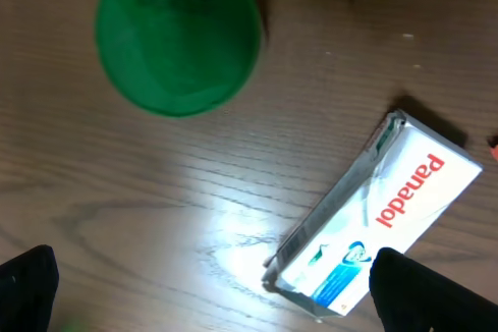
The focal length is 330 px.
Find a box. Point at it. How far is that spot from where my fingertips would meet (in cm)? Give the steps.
Where the fingertips would meet: pixel (206, 266), depth: about 9.5 cm
Box: pixel (380, 215), depth: about 18.4 cm
Ahead = object depth - fingertip depth = 18.4 - 9.5 = 8.9 cm
Right of the fingertips: about 9.6 cm
Down from the fingertips: about 0.3 cm
Distance = sqrt(ahead^2 + right^2 + down^2) = sqrt(8.9^2 + 9.6^2 + 0.3^2) = 13.1 cm
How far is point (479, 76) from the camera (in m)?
0.179
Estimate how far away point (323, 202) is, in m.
0.212
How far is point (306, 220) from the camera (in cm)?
22.1
